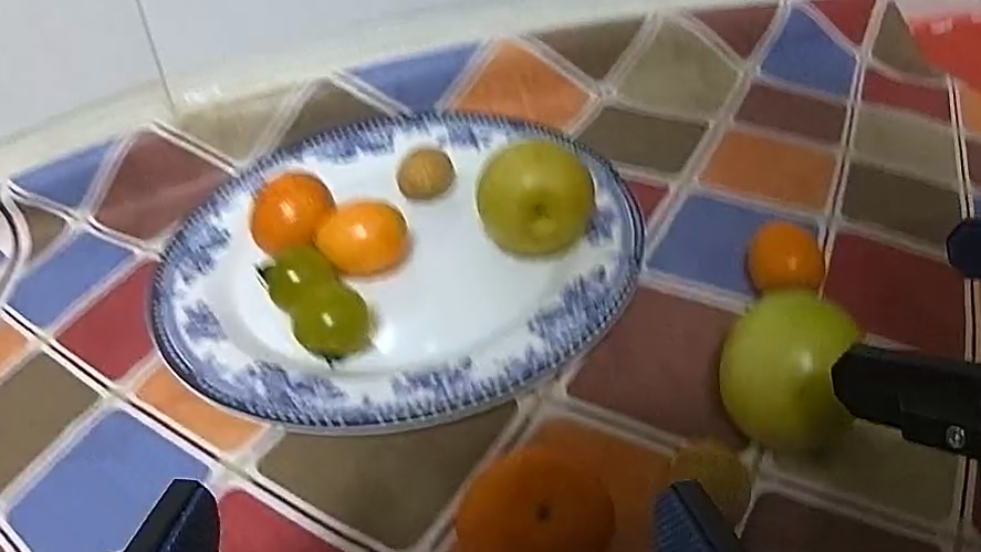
Would 'it's to the left of the small orange at pixel (x=365, y=240)' be a correct hint for locating the green apple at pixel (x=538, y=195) in this photo?
No
To widen the gap between the small orange at pixel (x=365, y=240) and the green apple, which way in the picture should the small orange at pixel (x=365, y=240) be slid, left or right?
Left
